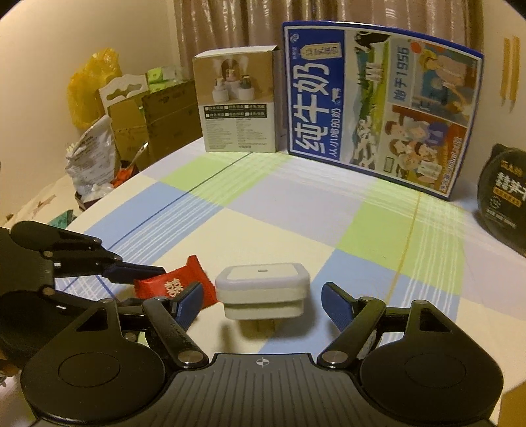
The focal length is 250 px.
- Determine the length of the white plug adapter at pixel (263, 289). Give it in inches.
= 2.4
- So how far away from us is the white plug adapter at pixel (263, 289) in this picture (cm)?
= 15.1
